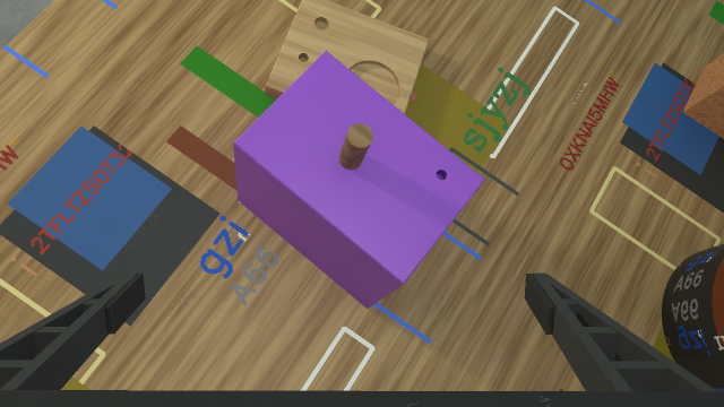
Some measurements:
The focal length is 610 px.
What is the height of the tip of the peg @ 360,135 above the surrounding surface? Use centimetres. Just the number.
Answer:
2.2
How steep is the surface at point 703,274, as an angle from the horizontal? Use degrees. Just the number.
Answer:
89
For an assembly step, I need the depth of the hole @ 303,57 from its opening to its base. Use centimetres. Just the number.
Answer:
0.4
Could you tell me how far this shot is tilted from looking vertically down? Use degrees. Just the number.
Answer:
19
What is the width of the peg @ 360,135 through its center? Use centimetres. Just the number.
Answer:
0.9
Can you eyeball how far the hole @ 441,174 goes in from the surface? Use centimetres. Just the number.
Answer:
0.5
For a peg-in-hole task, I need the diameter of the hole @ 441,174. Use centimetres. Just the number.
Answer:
0.4
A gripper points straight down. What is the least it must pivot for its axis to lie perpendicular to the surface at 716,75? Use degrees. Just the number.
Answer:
90
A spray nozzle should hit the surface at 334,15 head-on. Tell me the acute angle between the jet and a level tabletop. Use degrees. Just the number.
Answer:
90
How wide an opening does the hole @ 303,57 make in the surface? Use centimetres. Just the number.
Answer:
0.5
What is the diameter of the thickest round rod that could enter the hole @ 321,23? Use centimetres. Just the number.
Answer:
0.7
